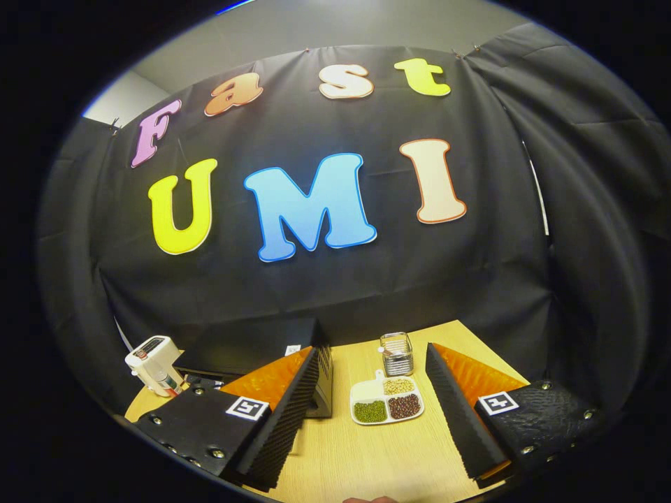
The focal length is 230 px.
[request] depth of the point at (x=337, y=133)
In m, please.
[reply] 0.642 m.
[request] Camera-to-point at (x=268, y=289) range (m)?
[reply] 0.673 m.
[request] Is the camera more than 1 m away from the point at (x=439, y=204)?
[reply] No.
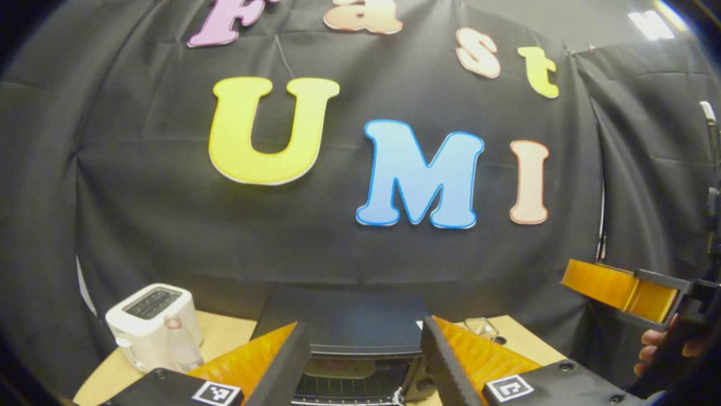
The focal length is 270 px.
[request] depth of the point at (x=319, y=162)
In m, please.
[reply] 0.653 m.
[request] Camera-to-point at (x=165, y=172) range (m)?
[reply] 0.582 m.
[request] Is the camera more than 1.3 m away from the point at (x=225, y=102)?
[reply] No.
